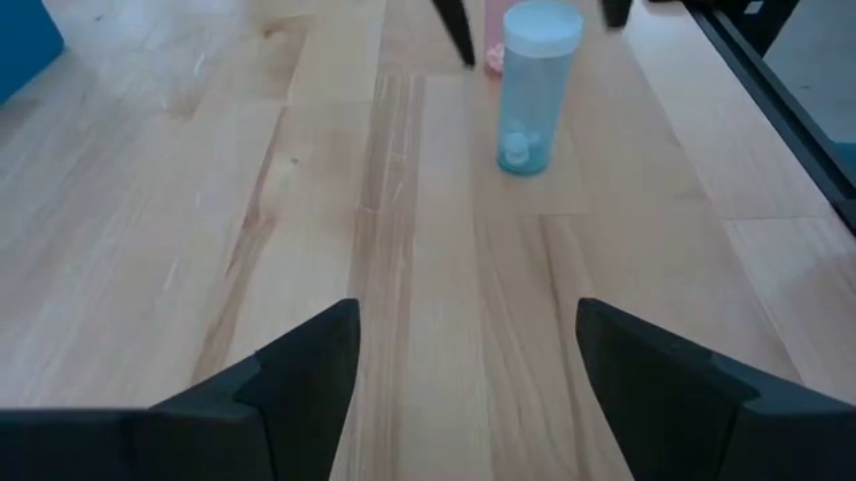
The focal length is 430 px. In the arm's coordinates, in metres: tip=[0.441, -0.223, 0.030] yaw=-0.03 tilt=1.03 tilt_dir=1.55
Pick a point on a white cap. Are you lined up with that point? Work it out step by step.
White cap: pixel (542, 22)
Spot straight below the gripper: (466, 370)
Offset right in the picture ≈ 0.026 m
Offset up in the picture ≈ 0.089 m
Picture right, in the arm's axes = (cos(yaw), sin(yaw)) = (cos(-0.03), sin(-0.03)) = (1.000, -0.030)
Picture up, in the arm's axes = (-sin(yaw), cos(yaw)) = (0.030, 1.000)
Move = offset right × picture right + offset up × picture up = 0.026 × (1.000, -0.030) + 0.089 × (0.030, 1.000) = (0.029, 0.088) m
Target = tip + move = (0.441, -0.223) + (0.029, 0.088) = (0.470, -0.135) m
Distance to move = √(0.029² + 0.088²) = 0.093 m
Lined up (within 0.02 m)? 0.093 ≥ 0.02, so no
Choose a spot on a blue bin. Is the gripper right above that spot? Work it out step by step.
Blue bin: pixel (31, 39)
Spot straight below the gripper: (466, 370)
Offset right in the picture ≈ -0.243 m
Offset up in the picture ≈ 0.195 m
Picture right, in the arm's axes = (cos(yaw), sin(yaw)) = (cos(-0.03), sin(-0.03)) = (1.000, -0.030)
Picture up, in the arm's axes = (-sin(yaw), cos(yaw)) = (0.030, 1.000)
Move = offset right × picture right + offset up × picture up = -0.243 × (1.000, -0.030) + 0.195 × (0.030, 1.000) = (-0.237, 0.202) m
Target = tip + move = (0.441, -0.223) + (-0.237, 0.202) = (0.204, -0.021) m
Distance to move = √((-0.237)² + 0.202²) = 0.311 m
Lined up (within 0.02 m)? 0.311 ≥ 0.02, so no
